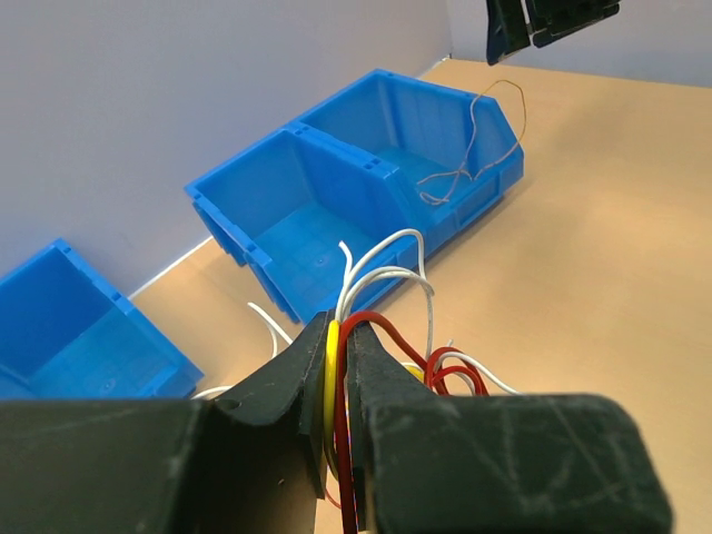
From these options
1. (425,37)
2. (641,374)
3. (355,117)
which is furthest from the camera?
(425,37)

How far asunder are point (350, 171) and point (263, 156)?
140mm

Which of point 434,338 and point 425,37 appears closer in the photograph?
point 434,338

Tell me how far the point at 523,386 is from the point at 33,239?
1.726ft

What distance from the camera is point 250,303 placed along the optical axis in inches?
19.80

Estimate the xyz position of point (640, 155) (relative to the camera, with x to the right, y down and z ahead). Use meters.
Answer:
(0.331, -0.139, 0.507)

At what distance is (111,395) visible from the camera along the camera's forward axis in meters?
0.46

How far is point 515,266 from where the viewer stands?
17.44 inches

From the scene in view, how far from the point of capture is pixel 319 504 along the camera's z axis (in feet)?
1.10

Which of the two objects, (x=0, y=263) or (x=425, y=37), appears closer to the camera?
(x=0, y=263)

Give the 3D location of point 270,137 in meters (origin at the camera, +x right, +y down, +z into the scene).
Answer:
(-0.108, -0.166, 0.531)

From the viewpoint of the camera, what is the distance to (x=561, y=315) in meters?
0.39

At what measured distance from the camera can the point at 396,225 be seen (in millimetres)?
446

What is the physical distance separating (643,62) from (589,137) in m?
0.18

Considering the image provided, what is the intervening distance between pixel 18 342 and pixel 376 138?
513mm

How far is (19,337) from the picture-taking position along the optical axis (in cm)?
48.7

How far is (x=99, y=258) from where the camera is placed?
53.2 centimetres
